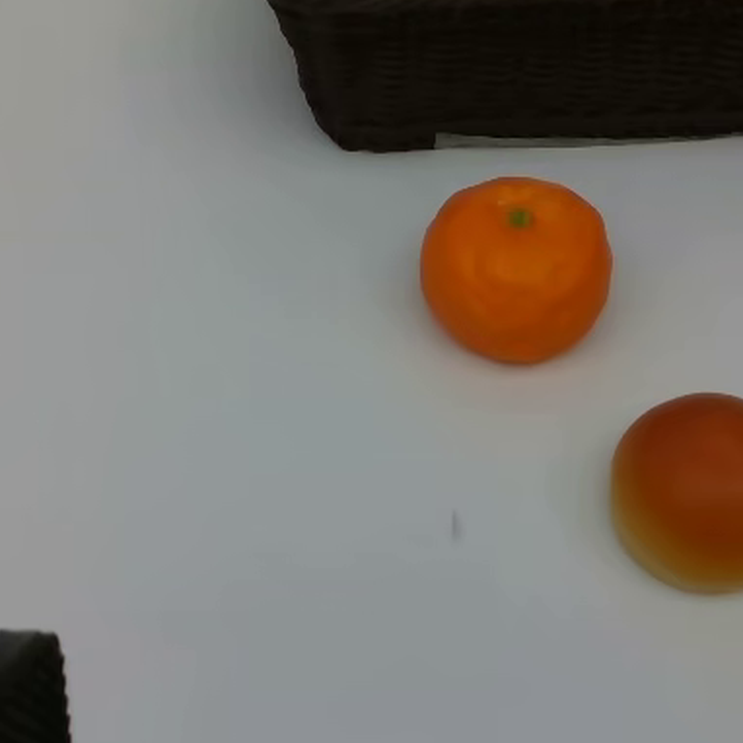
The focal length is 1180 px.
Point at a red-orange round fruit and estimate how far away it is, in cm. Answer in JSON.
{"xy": [716, 491], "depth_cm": 35.5}
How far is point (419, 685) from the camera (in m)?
0.361
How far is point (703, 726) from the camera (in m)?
0.354
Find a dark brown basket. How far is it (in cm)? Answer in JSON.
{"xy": [586, 49], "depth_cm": 45.7}
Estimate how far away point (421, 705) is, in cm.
35.7
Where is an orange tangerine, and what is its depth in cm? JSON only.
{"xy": [518, 269], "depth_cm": 41.1}
